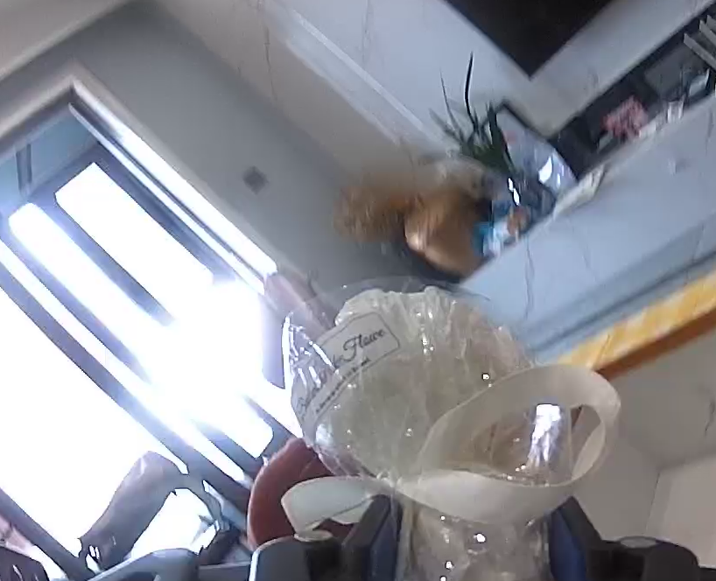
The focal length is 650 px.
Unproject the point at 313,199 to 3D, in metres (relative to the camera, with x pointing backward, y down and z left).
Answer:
(-2.915, -0.406, 0.202)

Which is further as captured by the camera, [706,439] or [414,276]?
[414,276]

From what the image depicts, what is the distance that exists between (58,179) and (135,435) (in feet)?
5.777

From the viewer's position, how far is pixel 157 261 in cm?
365.8

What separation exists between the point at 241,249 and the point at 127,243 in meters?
1.120

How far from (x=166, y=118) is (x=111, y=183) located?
1.079 meters

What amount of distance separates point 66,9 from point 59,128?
0.871 m

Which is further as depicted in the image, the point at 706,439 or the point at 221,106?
the point at 221,106

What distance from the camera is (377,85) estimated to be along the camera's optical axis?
2.513m

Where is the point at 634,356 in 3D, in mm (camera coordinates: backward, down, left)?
(-437, 45, -195)

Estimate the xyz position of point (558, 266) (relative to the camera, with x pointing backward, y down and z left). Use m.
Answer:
(-2.252, -0.091, -0.701)

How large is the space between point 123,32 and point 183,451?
1935mm

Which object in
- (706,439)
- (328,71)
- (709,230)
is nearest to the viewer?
(706,439)

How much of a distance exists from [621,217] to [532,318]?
0.651 m

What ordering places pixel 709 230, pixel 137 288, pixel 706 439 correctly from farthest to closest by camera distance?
pixel 137 288 > pixel 709 230 > pixel 706 439

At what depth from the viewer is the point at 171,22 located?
2953 millimetres

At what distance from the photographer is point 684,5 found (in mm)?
1629

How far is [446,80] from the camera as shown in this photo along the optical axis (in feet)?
7.579

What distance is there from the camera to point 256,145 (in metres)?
2.913

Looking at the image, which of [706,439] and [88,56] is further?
[88,56]

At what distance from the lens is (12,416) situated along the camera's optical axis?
2.520 m

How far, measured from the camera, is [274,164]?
2.913m

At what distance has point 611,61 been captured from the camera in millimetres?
1897
